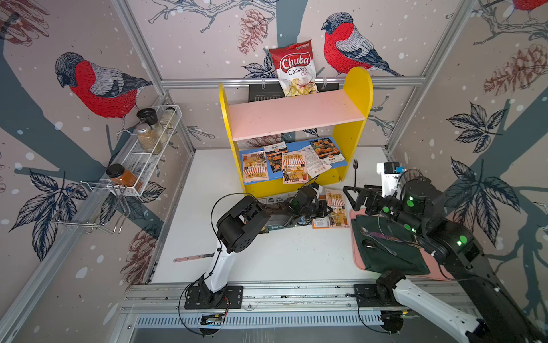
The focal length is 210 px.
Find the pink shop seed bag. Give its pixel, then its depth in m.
(294, 171), 0.941 m
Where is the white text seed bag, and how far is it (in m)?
(315, 167), 0.947 m
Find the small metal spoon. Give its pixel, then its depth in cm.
(367, 234), 88.3 cm
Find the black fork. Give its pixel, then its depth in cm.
(356, 161), 115.7 cm
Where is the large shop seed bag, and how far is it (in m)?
(255, 164), 0.963 m
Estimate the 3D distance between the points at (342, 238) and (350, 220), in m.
0.094
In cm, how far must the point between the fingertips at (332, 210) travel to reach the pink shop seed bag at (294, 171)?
23.8
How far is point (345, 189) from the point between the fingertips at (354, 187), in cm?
5.2
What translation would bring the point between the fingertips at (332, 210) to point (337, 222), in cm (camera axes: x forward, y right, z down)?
-0.5, 2.4, 5.0
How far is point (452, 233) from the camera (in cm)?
42.2
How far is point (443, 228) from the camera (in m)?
0.438
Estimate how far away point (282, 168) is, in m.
0.948
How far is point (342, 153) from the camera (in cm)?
99.8
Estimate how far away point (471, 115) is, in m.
0.742
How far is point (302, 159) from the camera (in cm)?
97.5
